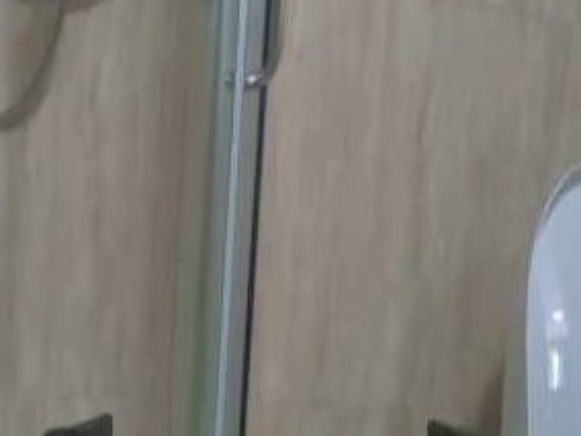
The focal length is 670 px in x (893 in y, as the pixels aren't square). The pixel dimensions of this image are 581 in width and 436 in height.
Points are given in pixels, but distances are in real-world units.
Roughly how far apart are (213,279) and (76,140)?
1.396ft

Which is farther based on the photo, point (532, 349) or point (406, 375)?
point (406, 375)

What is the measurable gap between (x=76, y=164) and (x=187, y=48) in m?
0.238

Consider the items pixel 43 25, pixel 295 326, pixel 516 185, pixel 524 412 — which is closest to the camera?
pixel 524 412

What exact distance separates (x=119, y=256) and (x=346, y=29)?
504 mm

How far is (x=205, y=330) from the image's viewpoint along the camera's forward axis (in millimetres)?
815

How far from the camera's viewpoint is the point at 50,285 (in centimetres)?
109.9

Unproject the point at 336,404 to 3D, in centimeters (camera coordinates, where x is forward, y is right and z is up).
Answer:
(123.6, 8.5, -25.5)

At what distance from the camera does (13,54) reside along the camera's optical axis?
1069 millimetres

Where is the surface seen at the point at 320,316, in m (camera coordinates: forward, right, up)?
(1.223, 0.054, -0.133)

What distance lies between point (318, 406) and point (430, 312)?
250mm

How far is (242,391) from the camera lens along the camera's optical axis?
83.4cm

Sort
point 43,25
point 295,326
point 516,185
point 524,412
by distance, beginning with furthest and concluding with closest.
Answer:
1. point 516,185
2. point 295,326
3. point 43,25
4. point 524,412

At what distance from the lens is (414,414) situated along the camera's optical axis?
1269 mm

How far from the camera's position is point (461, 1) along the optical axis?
1.268m

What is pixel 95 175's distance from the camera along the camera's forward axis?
3.645 ft

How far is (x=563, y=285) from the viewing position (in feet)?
3.475

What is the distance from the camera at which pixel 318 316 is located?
122.2cm

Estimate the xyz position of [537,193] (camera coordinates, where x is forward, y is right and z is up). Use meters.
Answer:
(1.321, 0.472, 0.036)

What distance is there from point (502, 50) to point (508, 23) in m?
0.039

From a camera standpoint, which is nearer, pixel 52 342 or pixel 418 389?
pixel 52 342

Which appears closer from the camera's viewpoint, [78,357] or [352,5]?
[78,357]

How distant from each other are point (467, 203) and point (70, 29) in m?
0.756
